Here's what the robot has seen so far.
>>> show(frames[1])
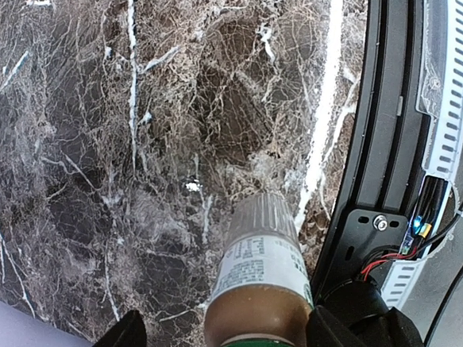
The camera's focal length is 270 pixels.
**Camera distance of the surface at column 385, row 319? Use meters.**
0.161m from the camera.

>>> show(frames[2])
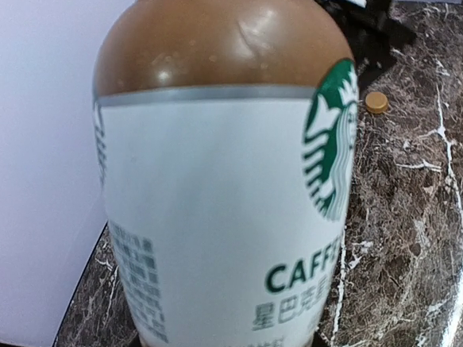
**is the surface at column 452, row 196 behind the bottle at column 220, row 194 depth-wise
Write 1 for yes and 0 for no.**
1

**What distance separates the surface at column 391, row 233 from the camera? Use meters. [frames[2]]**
Close to 0.305m.

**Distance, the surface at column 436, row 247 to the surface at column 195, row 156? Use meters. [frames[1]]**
They're about 0.274m apart.

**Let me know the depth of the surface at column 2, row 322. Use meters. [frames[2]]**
Roughly 0.387m from the viewpoint.

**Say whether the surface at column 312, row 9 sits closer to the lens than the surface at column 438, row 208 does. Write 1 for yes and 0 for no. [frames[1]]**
1

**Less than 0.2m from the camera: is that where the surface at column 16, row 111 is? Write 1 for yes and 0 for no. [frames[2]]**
0

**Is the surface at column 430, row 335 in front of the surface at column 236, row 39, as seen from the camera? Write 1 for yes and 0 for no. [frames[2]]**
0

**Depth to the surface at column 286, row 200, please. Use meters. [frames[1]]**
Around 0.230m.

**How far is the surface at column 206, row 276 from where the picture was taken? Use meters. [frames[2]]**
About 0.048m.

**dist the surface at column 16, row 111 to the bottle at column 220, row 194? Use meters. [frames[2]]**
Roughly 0.554m in a straight line.

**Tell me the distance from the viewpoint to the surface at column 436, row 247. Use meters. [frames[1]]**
Somewhere near 0.233m.

